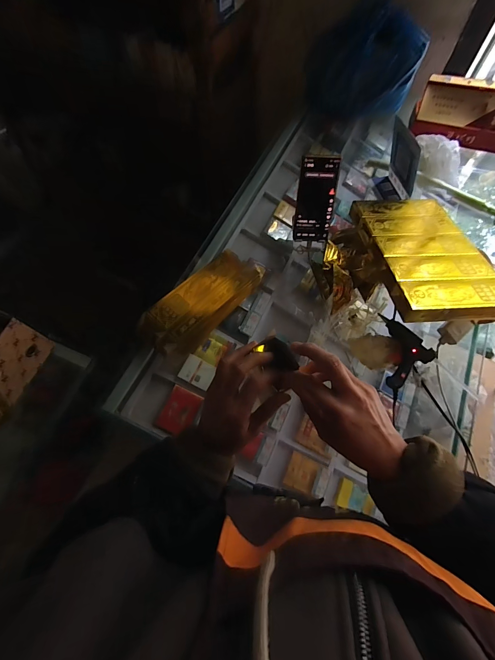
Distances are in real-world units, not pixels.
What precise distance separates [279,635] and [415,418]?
2.099ft

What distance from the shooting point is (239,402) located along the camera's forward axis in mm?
345

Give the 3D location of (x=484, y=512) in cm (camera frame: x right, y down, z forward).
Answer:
(22.3, 17.1, 28.3)

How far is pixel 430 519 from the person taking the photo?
0.283 m

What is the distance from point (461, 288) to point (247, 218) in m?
0.481

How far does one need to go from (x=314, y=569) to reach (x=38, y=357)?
55.8 centimetres

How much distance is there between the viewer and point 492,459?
1.227 m

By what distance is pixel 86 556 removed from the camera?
24.4 cm

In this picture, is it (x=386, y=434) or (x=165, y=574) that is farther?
(x=386, y=434)

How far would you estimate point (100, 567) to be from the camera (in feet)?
0.783

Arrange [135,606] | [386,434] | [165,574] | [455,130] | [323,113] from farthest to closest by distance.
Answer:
1. [323,113]
2. [455,130]
3. [386,434]
4. [165,574]
5. [135,606]

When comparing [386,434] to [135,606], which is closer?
[135,606]

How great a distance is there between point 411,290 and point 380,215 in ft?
0.723

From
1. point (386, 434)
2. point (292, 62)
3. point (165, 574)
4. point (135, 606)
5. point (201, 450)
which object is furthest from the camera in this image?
point (292, 62)

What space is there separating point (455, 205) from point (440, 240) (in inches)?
8.02

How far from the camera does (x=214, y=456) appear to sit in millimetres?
355

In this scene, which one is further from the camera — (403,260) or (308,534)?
(403,260)

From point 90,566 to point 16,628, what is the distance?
50 millimetres

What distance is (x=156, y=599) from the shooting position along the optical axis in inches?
8.94

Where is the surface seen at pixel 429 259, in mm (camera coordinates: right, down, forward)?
(334, -131, 557)

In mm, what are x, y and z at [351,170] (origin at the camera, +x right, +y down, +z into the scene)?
(307, -473, 894)

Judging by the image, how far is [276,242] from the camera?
74.7 centimetres

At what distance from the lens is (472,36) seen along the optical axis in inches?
35.11
